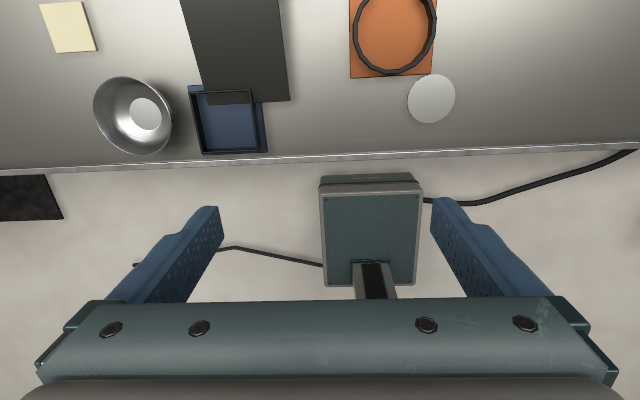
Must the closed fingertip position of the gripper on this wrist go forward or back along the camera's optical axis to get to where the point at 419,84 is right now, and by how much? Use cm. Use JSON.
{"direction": "forward", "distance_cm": 41.9}

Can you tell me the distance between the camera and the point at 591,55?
0.559 metres

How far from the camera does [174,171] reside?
4.985ft

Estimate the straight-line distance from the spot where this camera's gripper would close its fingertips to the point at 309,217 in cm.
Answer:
143.6

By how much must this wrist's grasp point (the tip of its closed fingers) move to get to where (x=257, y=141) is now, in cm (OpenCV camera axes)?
(-12.6, -12.6, 44.7)

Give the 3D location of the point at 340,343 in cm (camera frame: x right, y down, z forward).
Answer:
(0.4, 3.0, 6.4)

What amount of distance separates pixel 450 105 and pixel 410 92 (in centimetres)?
8.3

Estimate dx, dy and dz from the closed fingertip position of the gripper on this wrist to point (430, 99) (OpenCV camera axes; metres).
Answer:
(0.210, -0.203, 0.429)

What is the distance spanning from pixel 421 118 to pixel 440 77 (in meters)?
0.079

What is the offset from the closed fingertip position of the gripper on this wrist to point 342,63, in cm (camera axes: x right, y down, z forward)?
(4.0, -26.7, 41.6)

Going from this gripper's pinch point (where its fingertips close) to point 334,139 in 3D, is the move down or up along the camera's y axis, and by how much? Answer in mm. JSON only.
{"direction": "up", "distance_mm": 135}

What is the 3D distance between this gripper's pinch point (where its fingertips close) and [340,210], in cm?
113.4

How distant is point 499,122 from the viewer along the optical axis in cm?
61.3

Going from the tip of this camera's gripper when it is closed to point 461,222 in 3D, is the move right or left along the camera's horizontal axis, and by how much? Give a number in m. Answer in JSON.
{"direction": "right", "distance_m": 0.058}

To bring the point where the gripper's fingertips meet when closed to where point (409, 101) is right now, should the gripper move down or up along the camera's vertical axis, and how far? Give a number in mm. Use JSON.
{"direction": "up", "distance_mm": 200}

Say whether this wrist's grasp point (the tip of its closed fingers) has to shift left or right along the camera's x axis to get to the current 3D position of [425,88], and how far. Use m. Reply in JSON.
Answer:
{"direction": "right", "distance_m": 0.198}

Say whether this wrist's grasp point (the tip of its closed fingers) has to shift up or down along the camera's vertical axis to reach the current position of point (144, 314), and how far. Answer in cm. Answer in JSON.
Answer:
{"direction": "down", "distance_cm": 1.8}

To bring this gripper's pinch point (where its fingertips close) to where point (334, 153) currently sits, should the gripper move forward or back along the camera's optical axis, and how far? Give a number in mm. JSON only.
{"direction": "forward", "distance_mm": 485}

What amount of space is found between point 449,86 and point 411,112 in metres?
0.081

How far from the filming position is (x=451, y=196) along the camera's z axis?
1519 millimetres
